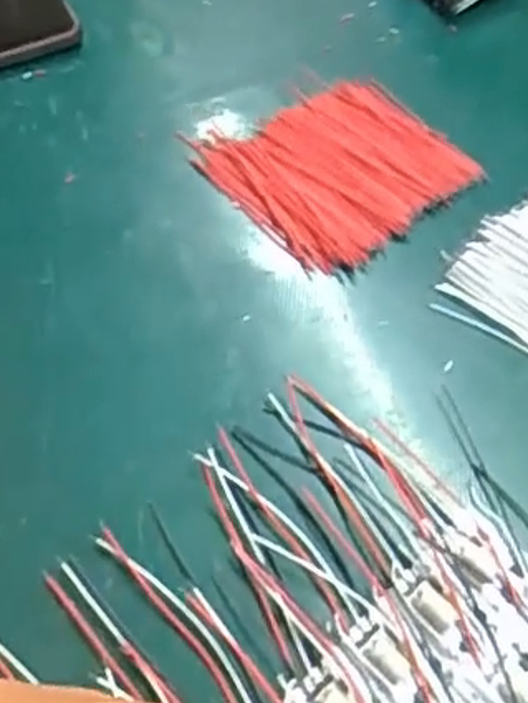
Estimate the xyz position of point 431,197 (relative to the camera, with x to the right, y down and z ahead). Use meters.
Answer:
(0.074, -0.069, 0.407)

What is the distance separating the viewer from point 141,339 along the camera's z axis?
0.373 m

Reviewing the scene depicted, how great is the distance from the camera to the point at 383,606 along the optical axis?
31.7 cm

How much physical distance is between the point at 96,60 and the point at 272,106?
9.9 cm

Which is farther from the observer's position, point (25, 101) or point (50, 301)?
point (25, 101)

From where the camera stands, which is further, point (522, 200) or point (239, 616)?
point (522, 200)

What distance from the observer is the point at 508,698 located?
0.304 metres

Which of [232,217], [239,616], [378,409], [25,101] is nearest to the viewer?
[239,616]

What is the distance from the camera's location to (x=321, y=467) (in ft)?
1.133

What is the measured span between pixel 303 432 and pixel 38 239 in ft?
0.473

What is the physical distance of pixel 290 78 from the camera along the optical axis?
0.447 m

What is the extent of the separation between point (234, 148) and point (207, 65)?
0.204 feet

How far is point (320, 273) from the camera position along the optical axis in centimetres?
39.1

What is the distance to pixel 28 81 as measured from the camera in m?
0.450

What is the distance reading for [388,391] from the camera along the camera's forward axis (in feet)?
1.189

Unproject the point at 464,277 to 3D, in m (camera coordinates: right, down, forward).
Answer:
(0.084, -0.032, 0.387)

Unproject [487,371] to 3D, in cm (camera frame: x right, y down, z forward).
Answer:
(8.7, 0.7, 36.9)

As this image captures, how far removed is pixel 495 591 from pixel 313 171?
0.632 feet

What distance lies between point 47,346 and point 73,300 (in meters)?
0.023

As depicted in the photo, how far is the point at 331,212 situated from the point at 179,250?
2.71 inches

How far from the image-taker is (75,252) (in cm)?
39.3

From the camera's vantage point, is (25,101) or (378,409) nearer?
(378,409)

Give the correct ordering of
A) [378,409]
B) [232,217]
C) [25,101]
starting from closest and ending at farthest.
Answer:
[378,409]
[232,217]
[25,101]
